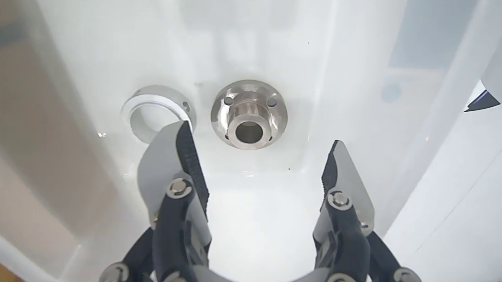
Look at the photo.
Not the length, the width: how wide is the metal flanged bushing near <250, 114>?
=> around 2.2 inches
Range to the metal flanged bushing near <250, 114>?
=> around 5.6 inches
